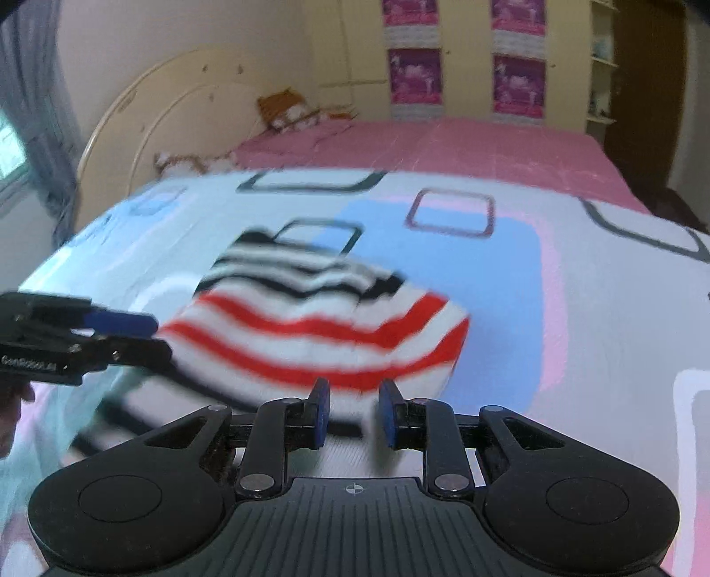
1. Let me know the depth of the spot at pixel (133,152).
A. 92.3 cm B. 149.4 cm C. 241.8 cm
A
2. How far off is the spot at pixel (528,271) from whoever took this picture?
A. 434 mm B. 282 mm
B
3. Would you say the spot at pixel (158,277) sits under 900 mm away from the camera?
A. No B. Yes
B
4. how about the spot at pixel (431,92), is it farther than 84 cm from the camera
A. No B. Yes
B
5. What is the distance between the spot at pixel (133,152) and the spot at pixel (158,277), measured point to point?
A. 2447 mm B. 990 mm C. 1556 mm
B
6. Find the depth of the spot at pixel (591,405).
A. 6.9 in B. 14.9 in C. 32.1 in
A
